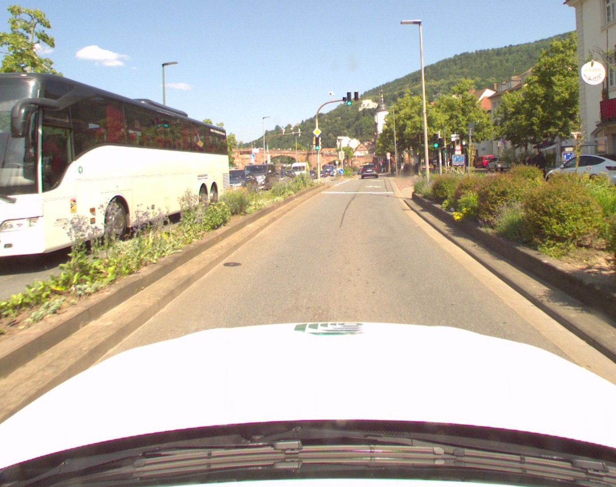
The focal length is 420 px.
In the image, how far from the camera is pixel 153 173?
11.0 metres

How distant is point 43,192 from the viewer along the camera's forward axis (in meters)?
6.94

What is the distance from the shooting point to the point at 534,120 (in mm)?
37588

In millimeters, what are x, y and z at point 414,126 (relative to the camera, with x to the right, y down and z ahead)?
(10843, -11694, 41437)

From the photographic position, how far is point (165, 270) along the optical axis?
5.47 metres

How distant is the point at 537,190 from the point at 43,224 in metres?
7.56

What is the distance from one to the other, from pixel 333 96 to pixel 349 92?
1.31 metres

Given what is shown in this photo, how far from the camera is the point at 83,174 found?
802 cm

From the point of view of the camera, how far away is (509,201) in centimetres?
680

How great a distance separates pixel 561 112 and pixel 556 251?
37.0 metres

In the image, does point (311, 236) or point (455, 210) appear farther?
point (455, 210)

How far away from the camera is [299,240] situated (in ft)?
28.3

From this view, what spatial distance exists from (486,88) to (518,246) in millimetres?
80428

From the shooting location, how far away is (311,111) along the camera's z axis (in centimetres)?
2618

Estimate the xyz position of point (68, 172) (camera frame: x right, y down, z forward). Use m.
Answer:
(-4.21, -1.24, 7.48)

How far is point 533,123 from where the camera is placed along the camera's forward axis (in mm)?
38441

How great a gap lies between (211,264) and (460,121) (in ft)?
139

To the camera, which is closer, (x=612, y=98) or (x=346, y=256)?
(x=346, y=256)

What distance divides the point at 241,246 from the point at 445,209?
523cm

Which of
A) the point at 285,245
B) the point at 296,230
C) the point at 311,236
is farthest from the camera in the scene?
the point at 296,230

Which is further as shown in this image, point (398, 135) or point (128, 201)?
point (398, 135)

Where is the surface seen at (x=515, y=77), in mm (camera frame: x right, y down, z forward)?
(31905, -24969, 60580)

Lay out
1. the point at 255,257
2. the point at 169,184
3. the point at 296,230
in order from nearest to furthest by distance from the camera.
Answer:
the point at 255,257
the point at 296,230
the point at 169,184
